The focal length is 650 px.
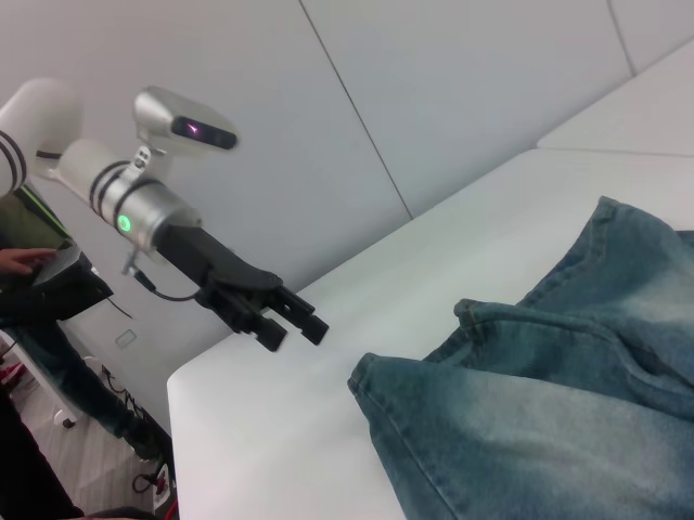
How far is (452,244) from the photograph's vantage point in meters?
0.771

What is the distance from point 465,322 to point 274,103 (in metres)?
0.423

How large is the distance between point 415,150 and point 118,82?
387 mm

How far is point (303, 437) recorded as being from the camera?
56.5 cm

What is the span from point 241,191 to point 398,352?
0.352 m

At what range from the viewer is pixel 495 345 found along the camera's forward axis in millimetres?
525

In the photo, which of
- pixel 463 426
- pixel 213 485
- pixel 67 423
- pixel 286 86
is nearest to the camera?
pixel 463 426

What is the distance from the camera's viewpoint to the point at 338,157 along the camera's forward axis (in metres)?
0.876

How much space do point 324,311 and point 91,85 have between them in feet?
1.230

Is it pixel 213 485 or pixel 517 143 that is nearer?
pixel 213 485

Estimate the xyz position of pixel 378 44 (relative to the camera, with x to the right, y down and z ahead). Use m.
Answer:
(0.032, -0.279, 0.848)

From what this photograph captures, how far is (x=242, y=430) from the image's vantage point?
0.634 metres

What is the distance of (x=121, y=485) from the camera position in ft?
7.052

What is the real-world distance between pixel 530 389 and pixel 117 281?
56.9 cm

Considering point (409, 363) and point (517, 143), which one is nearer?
point (409, 363)

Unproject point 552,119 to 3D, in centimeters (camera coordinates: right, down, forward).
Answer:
(28.6, -20.5, 95.4)

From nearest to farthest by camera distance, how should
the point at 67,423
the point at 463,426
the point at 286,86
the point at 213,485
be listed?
the point at 463,426, the point at 213,485, the point at 286,86, the point at 67,423

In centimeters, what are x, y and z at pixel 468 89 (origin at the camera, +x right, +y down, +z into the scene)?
(15.7, -23.6, 90.2)

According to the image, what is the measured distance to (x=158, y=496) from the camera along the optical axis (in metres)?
1.912

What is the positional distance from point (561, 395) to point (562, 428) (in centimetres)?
3.0

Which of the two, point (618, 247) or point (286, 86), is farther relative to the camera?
point (286, 86)

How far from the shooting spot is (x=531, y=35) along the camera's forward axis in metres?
0.906

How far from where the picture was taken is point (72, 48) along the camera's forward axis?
744mm
